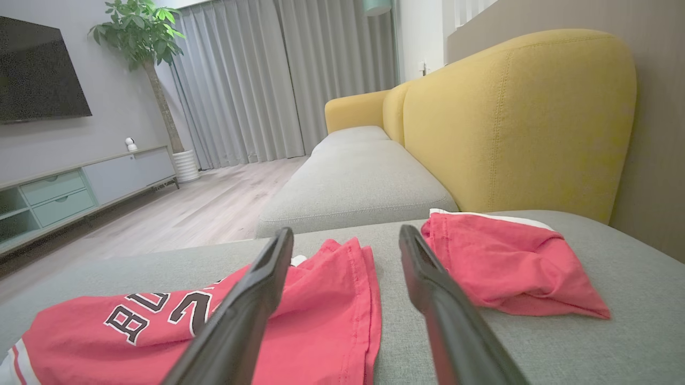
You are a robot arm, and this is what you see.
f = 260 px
Behind the sofa seen at (x=354, y=182), at a greater camera distance, sits the tall potted plant seen at (x=141, y=31), by 1.85 m.
Between the spot at pixel (x=157, y=35) and the spot at pixel (x=104, y=170), the one lying at greater depth is the spot at pixel (x=157, y=35).
In the comparison between the spot at pixel (x=134, y=363) and the spot at pixel (x=581, y=74), the closer to the camera is the spot at pixel (x=134, y=363).
The Euclidean distance from the tall potted plant seen at (x=141, y=31) to the sofa seen at (x=354, y=182) measures 3.37 m.
Out of the spot at pixel (x=441, y=26) and the spot at pixel (x=159, y=178), closest to the camera is the spot at pixel (x=441, y=26).
The distance from the camera to the spot at pixel (x=155, y=59) is 2.95 m.
